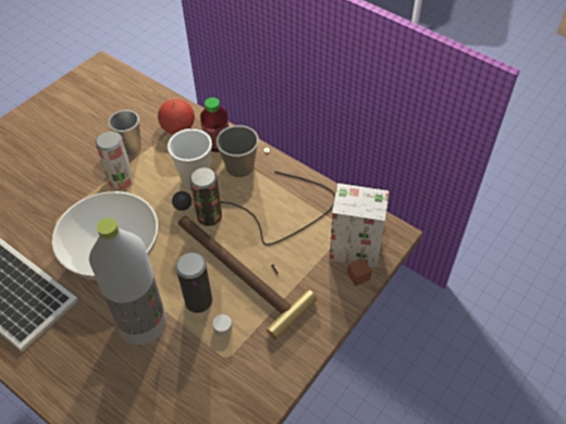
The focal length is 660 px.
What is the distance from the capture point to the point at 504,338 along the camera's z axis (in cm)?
193.8

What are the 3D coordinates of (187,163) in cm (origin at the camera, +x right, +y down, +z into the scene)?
(-19.5, -10.0, 136.6)

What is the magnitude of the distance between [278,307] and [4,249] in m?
0.558

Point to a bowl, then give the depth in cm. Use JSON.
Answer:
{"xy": [84, 233], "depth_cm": 136.9}

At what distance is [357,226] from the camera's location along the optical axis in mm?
1232

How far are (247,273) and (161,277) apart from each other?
172mm

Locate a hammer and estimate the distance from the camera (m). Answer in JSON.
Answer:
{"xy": [253, 281], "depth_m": 1.290}

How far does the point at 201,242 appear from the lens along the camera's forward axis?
1.353 meters

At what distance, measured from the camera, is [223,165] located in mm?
1499

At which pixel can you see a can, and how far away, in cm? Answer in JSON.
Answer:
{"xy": [194, 282], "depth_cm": 118.5}

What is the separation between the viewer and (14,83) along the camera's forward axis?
8.615 ft

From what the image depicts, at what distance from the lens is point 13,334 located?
1243 millimetres

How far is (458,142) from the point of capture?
1.576 metres

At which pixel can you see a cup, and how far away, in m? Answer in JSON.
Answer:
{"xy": [124, 124], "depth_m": 1.511}

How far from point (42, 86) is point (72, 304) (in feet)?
5.167

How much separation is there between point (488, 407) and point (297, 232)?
0.848 metres

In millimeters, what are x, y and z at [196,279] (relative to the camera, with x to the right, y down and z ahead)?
(-151, 119, 1182)

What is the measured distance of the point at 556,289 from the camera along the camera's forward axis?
203.1cm
